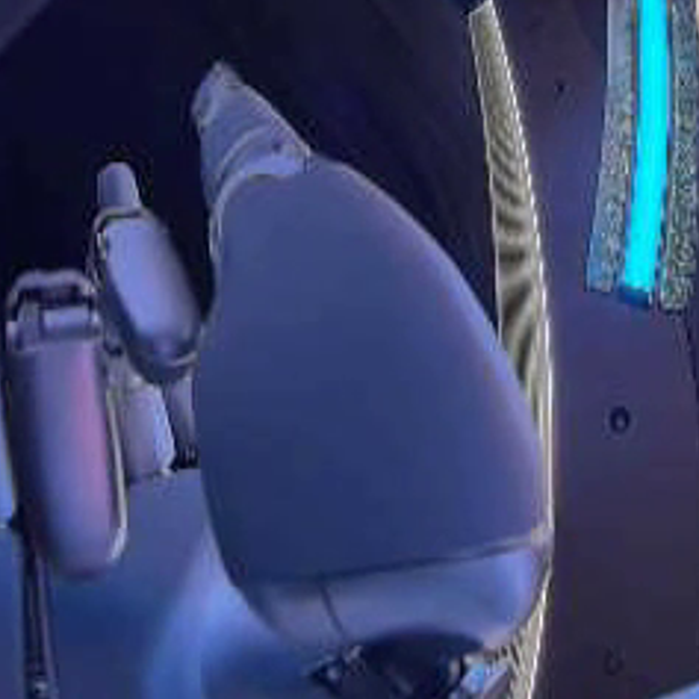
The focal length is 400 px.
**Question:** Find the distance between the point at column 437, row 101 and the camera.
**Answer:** 1.84 m.

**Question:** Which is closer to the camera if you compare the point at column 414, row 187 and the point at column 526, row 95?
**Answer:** The point at column 414, row 187.

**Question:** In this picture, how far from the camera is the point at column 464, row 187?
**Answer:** 1.92 m.

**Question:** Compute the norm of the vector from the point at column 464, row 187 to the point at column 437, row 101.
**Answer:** 0.37 m.

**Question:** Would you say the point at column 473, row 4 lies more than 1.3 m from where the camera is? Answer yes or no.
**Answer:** Yes.

